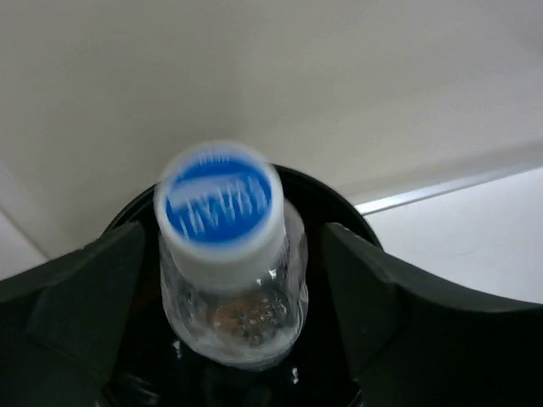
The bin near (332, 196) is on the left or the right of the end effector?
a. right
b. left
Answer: a.
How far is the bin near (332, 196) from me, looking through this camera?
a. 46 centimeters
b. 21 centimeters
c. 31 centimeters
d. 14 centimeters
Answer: c.
